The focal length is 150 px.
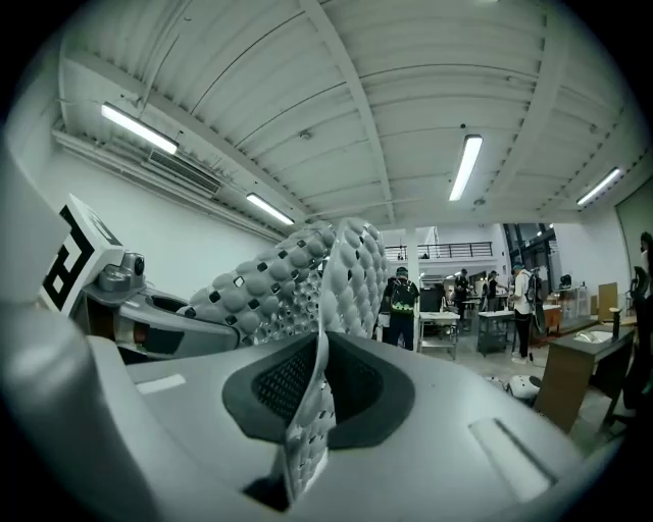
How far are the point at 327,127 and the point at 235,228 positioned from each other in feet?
9.224

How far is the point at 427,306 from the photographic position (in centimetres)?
275.5

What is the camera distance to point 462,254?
3.419 metres

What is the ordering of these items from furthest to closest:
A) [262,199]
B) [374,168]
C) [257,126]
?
[262,199] > [374,168] > [257,126]

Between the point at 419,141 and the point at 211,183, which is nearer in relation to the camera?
the point at 419,141

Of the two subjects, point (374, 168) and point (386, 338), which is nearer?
point (374, 168)

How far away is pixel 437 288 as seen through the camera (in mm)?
2860

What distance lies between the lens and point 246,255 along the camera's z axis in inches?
134.68

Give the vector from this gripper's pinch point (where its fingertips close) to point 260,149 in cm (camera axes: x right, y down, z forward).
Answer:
(-82.4, -145.1, 154.9)

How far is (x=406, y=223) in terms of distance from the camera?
9.826 feet

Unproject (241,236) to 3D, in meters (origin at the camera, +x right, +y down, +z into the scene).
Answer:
(-1.951, -0.512, 3.303)

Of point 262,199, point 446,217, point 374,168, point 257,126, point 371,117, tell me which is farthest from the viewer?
point 446,217

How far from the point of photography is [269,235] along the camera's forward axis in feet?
12.149

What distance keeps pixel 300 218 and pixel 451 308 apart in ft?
13.160

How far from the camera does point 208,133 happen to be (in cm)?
122.3

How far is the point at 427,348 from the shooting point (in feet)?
7.960

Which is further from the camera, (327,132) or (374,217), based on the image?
(374,217)

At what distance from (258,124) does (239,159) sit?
1.835 ft

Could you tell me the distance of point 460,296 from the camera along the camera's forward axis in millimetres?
2908

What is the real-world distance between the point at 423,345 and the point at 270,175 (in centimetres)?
405.4

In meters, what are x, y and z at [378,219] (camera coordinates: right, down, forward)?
(1.185, -0.867, 3.325)

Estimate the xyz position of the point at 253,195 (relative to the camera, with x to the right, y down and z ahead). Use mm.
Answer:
(-1078, -944, 2099)

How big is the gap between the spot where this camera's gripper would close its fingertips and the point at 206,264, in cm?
339.2

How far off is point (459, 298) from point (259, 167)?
15.783 ft

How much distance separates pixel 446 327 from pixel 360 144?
11.757ft

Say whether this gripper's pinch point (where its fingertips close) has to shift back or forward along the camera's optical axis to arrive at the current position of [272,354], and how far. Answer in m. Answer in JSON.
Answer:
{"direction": "back", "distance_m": 0.038}

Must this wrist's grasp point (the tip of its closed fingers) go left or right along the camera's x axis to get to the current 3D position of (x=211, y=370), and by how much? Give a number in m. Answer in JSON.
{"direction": "left", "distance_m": 0.040}
